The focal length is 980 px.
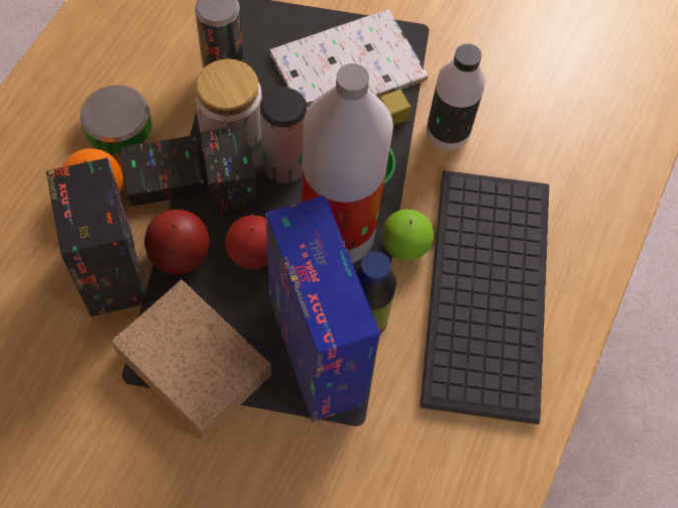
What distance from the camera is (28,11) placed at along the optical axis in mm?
2224

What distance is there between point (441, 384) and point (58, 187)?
46.0 centimetres

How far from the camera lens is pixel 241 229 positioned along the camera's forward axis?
1102mm

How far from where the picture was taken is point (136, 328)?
1.063 meters

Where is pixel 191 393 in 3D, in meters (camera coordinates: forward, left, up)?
(1.034, 0.157, -0.149)

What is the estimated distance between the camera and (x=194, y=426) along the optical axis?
3.386ft

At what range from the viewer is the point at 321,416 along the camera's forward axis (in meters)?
1.058

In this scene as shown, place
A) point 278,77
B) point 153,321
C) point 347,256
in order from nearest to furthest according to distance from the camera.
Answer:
point 347,256 < point 153,321 < point 278,77

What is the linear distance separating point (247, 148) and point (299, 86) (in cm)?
16.4

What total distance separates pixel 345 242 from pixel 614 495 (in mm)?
973

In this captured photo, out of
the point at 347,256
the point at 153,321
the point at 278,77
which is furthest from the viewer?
the point at 278,77

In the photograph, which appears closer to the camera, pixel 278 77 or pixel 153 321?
pixel 153 321

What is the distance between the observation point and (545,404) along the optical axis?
3.572 feet

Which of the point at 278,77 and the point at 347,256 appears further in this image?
the point at 278,77

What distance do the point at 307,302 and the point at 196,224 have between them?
0.258m

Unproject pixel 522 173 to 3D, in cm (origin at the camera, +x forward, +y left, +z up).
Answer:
(121.8, -22.7, 9.9)

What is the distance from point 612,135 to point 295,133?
424mm

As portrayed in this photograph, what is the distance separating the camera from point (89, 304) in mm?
1078

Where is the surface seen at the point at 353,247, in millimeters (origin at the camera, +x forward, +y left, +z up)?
(1113, -17, 7)

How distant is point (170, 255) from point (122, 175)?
0.137 meters

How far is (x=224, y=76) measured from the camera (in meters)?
1.138

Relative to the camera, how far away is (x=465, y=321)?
1.111m
